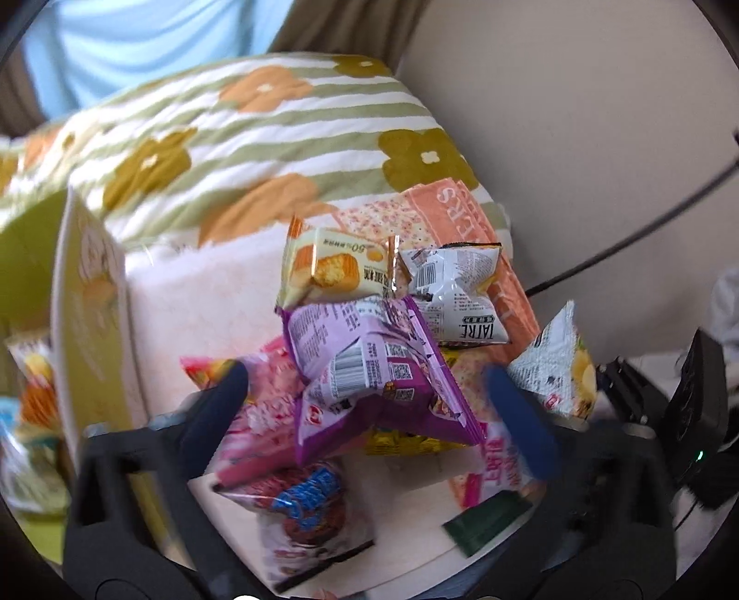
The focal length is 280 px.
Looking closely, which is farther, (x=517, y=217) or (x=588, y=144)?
(x=517, y=217)

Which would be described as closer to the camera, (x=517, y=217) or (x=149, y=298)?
(x=149, y=298)

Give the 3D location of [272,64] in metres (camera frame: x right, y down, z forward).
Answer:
(-0.364, -0.820, 0.774)

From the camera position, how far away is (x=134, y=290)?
24.3 cm

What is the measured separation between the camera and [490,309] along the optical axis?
0.858ft

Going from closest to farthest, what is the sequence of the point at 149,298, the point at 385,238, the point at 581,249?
1. the point at 149,298
2. the point at 385,238
3. the point at 581,249

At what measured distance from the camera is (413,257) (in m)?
0.310

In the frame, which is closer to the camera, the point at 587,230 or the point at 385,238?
the point at 385,238

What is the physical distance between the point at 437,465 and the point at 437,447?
57 millimetres

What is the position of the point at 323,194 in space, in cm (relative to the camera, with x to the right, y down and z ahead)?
(-10.2, -19.7, 58.8)

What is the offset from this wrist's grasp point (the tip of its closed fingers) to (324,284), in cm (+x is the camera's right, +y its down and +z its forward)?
(-3.8, -3.6, 10.8)

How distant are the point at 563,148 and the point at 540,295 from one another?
45.2 centimetres

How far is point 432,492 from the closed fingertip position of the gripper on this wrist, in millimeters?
215

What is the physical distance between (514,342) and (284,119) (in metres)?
0.764

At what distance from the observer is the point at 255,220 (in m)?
0.520

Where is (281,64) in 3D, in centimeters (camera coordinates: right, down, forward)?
(-33.3, -82.7, 79.0)

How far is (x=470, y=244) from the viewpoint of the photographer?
0.941ft

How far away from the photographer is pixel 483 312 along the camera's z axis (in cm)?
26.0

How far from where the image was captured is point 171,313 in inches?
9.72

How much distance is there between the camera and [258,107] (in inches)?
26.32

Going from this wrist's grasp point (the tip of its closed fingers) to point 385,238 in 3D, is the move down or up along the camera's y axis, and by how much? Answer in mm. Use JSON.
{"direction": "up", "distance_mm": 93}

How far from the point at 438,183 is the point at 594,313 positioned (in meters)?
0.637

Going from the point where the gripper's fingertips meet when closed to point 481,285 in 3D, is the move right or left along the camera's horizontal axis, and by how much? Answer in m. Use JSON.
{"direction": "right", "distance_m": 0.113}

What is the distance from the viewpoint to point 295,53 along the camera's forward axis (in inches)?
33.25

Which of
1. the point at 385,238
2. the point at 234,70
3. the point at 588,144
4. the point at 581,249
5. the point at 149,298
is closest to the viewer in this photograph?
the point at 149,298

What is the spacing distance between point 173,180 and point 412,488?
715 millimetres

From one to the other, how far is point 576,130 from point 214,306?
81.5cm
